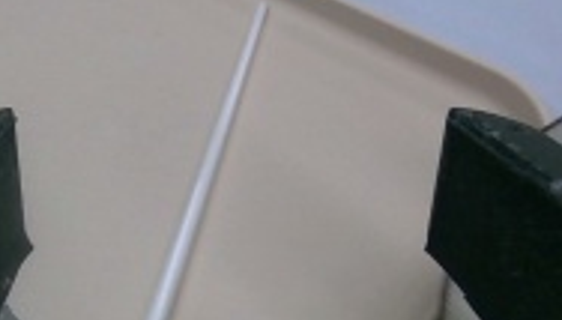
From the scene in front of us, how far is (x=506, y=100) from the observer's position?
0.777 ft

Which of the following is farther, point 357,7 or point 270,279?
point 357,7

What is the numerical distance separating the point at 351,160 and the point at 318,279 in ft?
0.154

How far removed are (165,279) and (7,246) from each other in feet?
0.402

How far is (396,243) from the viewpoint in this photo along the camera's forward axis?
8.36 inches

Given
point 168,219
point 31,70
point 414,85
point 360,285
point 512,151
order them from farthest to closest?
point 31,70, point 414,85, point 168,219, point 360,285, point 512,151

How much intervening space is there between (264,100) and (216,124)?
2.1cm

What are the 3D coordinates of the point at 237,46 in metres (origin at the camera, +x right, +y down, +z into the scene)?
(-0.019, -0.047, 0.272)

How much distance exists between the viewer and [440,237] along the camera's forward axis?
0.359 ft

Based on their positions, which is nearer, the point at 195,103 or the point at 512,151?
the point at 512,151

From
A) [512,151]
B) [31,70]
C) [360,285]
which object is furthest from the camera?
[31,70]

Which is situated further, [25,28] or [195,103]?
[25,28]

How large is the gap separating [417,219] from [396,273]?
0.81 inches

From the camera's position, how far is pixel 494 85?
239 mm

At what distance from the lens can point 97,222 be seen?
23.0cm

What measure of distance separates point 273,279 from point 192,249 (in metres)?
0.030

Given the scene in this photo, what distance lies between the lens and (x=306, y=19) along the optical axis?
275 mm

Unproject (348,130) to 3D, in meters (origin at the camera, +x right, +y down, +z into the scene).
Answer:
(0.023, -0.011, 0.240)

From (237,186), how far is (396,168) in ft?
0.179

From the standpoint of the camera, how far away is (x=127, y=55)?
0.909 ft

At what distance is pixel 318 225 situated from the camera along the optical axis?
8.63 inches

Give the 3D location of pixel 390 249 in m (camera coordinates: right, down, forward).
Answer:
(0.034, 0.028, 0.211)

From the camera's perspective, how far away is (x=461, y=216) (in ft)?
0.337
